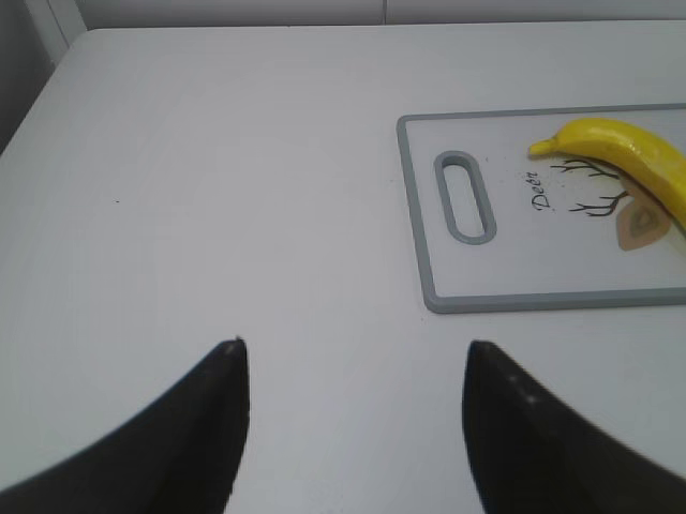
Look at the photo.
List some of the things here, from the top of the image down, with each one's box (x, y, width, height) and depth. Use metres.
white cutting board: [398, 106, 288, 207], 0.411 m
yellow banana: [530, 118, 156, 109], 0.433 m

